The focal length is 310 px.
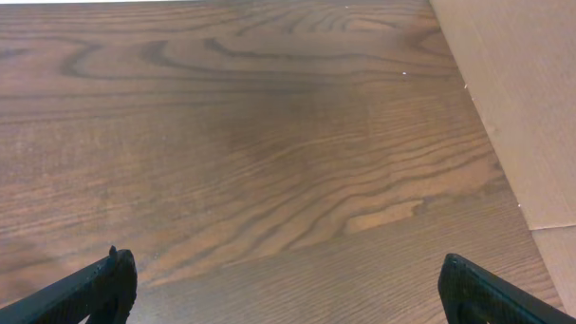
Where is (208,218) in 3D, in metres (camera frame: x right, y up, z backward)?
(-0.088, -0.062, -0.340)

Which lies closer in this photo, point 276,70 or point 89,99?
point 89,99

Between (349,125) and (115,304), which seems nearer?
(115,304)

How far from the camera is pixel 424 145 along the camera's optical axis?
0.44 m

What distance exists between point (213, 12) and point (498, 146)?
46.8 centimetres

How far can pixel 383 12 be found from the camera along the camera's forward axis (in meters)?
0.51

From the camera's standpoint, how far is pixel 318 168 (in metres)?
0.39

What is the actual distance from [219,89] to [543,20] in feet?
1.39

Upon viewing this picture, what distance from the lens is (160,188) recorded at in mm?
337

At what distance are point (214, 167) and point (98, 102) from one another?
0.499 ft

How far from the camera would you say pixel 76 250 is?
0.984 feet

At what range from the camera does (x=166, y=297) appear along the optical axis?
306mm

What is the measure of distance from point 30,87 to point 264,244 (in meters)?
0.31

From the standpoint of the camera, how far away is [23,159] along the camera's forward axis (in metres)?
0.31

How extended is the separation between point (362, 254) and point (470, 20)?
0.40 meters

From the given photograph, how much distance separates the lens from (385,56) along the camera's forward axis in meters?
0.48

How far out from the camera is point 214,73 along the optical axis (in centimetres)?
39.6

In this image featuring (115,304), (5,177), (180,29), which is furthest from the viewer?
(180,29)

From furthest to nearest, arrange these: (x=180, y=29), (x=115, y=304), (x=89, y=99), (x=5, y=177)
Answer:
(x=180, y=29)
(x=89, y=99)
(x=5, y=177)
(x=115, y=304)

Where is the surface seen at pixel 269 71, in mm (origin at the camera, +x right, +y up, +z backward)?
(-24, 122, -416)

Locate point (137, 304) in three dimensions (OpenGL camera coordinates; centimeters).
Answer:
(-14.8, -14.0, -29.9)

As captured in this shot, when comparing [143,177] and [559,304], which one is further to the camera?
[559,304]

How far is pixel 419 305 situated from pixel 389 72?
0.33m
